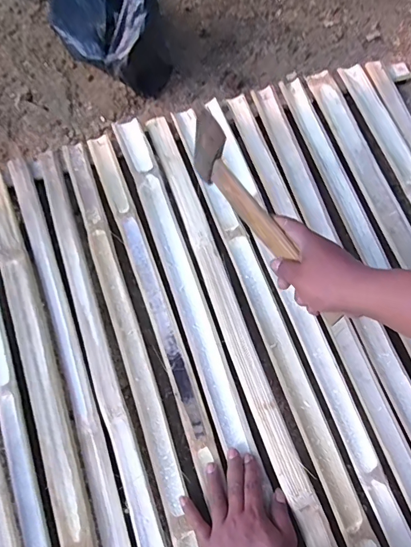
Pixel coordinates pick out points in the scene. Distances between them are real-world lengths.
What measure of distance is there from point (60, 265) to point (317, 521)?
52.4cm

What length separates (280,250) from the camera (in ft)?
1.64

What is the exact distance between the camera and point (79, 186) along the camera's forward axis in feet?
2.47

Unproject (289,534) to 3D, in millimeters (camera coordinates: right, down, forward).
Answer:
(92, 298, 382)

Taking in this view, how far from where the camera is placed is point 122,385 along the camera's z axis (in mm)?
560

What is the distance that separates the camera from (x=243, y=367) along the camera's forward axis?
0.54 m

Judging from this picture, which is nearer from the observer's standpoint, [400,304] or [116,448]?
[400,304]

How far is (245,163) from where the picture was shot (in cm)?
73.4

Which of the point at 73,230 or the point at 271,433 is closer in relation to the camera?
the point at 271,433

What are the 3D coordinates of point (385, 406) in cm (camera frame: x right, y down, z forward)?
(24.0, 17.9, 48.2)

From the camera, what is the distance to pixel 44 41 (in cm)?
97.0

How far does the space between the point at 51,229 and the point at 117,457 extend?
14.75 inches

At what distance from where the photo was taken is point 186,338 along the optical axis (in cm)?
58.1

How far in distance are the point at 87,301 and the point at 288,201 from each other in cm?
34.5

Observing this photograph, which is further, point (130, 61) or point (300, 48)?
point (300, 48)

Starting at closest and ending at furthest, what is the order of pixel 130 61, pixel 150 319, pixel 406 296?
1. pixel 406 296
2. pixel 150 319
3. pixel 130 61

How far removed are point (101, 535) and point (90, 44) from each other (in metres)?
0.79

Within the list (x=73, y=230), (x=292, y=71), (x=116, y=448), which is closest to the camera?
(x=116, y=448)

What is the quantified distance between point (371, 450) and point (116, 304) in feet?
1.37

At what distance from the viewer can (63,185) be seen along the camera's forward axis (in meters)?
0.76

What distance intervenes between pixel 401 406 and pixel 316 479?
6.17 inches

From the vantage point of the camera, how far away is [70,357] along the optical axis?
0.59 m

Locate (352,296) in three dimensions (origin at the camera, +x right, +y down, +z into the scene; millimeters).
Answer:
(148, 30, 398)
